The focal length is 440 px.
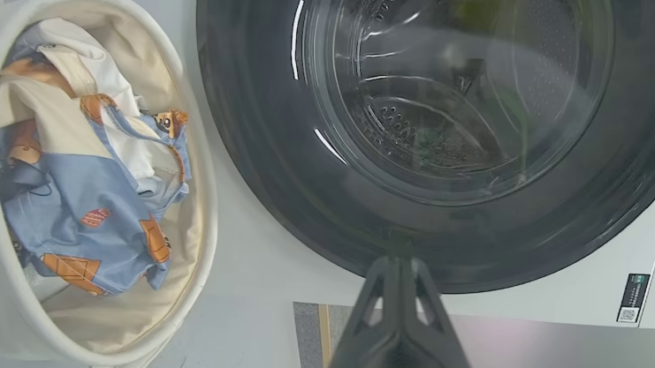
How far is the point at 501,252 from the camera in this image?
0.431 meters

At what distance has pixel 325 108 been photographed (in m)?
0.506

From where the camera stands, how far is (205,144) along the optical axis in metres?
0.533

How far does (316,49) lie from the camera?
49.2cm

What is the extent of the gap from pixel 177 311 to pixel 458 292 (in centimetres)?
29.3

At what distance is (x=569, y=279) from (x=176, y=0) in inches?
20.76

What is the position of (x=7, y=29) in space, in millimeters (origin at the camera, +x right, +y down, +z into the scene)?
(-193, -94, 301)

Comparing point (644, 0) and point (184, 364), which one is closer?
point (644, 0)

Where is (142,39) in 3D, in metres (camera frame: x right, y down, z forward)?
(-0.177, -0.140, 0.468)

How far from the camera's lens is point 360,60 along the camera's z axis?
48.9 cm

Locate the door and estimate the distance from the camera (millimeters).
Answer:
[643, 136], 362 millimeters

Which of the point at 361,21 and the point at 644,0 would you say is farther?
the point at 361,21

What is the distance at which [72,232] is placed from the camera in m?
0.361

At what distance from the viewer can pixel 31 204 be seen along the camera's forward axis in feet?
1.115

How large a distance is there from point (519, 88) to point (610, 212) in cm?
15.8

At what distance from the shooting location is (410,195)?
19.11 inches

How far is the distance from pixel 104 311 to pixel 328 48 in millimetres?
346

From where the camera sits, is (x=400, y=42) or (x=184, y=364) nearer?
(x=400, y=42)
